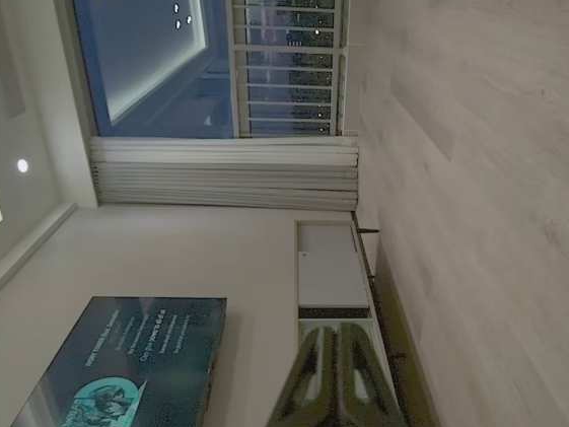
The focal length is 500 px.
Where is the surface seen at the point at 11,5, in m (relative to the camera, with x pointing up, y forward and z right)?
(1.456, 3.873, -1.911)

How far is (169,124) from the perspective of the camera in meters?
4.41

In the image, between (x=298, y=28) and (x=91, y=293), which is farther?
(x=298, y=28)

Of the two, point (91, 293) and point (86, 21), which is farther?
point (86, 21)

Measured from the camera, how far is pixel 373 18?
135.66 inches

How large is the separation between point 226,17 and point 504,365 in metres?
3.67

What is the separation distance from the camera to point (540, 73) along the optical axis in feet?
3.43

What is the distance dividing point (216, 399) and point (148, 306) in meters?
0.74

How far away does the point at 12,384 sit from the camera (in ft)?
7.61

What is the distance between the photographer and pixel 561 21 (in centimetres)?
96.5

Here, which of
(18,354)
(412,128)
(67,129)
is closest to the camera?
(412,128)

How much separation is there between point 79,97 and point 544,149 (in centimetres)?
387.1

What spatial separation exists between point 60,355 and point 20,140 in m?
2.17

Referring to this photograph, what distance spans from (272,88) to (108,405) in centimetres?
292.8

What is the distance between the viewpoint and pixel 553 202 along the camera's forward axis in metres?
0.96

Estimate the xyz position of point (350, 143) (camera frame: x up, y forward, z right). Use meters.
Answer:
(0.536, 3.994, 0.525)

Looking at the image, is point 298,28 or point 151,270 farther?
point 298,28

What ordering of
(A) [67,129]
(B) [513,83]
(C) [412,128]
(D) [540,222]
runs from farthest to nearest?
(A) [67,129]
(C) [412,128]
(B) [513,83]
(D) [540,222]

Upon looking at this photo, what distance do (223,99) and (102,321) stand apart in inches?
91.27

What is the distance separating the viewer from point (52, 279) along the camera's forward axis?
10.518 feet

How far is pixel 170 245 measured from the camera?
11.637 ft

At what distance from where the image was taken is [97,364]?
7.422 feet

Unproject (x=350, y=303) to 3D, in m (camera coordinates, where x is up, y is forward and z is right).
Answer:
(-0.405, 2.200, 0.295)
